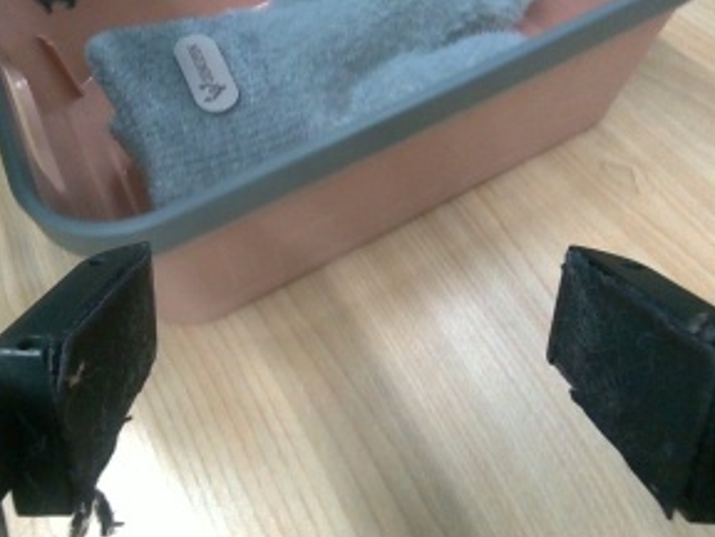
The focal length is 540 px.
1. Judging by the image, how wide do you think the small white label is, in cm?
About 1.7 cm
